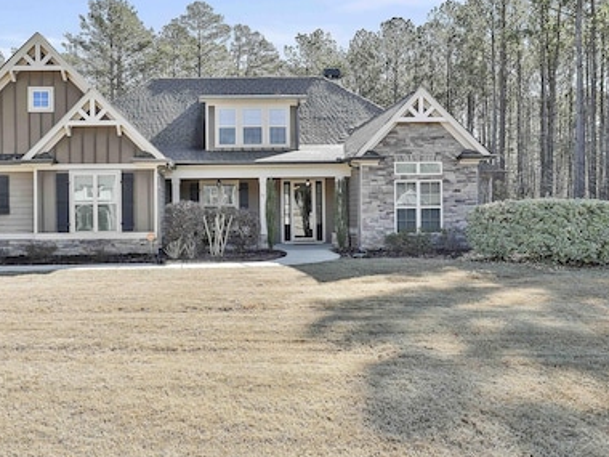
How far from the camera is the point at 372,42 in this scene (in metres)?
34.3

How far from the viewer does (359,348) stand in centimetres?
585

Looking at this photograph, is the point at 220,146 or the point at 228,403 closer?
the point at 228,403

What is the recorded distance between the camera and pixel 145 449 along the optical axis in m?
3.31

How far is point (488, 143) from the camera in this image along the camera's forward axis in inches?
1291

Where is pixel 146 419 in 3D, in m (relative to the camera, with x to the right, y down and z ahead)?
(-1.16, 1.39, 3.76)

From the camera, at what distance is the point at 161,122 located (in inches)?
716

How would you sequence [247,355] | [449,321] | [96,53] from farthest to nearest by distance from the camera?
[96,53] → [449,321] → [247,355]

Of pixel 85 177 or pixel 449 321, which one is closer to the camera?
pixel 449 321

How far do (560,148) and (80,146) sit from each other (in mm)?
33592

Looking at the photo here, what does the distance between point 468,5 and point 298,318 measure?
2611 cm

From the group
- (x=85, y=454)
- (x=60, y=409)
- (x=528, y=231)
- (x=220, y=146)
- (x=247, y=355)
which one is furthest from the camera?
(x=220, y=146)

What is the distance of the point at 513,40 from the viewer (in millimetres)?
25384

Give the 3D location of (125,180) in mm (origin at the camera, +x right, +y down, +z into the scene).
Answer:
(-4904, -1322, 13872)

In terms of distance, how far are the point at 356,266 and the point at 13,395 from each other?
8542mm

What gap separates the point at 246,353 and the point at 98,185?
33.3 ft

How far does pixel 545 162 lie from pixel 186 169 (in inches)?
750

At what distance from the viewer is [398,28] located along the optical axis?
33977 millimetres

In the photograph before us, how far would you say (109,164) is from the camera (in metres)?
13.7

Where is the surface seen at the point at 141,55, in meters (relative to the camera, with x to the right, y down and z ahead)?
(-10.60, -11.31, 32.88)

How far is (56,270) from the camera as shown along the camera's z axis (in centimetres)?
1172

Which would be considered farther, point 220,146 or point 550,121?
point 550,121

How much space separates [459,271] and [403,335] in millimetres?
5619
